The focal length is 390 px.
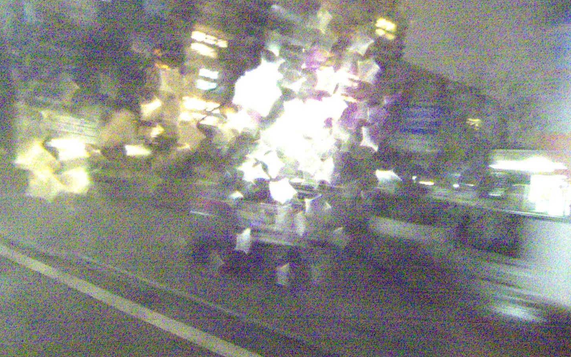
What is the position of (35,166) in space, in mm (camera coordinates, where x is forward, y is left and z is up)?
(13267, 8672, 393)

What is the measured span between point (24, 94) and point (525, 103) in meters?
14.9

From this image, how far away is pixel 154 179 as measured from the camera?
2123 centimetres

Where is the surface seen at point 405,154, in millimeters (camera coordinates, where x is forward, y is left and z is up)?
(7916, -2398, 461)

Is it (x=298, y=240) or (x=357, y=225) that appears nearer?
(x=298, y=240)

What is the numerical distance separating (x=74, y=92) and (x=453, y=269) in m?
30.9

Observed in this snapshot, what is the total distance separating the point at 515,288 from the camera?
6.95 meters

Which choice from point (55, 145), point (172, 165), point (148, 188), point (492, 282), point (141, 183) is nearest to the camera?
point (492, 282)

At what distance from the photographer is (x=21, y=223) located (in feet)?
23.2

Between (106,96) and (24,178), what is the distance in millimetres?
15253

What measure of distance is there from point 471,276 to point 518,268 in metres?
2.39

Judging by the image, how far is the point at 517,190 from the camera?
22.8 meters

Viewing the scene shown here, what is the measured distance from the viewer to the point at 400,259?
7.98 meters

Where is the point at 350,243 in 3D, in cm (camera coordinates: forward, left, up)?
(921, -151, -146)

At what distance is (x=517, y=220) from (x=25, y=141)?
1734cm

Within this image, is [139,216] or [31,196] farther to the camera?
[31,196]

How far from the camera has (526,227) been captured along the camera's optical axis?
44.3ft

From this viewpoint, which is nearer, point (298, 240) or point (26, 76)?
point (298, 240)

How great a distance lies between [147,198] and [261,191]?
7489 mm

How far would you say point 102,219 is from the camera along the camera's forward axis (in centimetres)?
848

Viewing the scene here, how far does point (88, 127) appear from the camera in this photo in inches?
896

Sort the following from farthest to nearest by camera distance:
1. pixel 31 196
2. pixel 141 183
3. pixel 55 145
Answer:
1. pixel 55 145
2. pixel 141 183
3. pixel 31 196

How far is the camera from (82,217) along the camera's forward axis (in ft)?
27.3
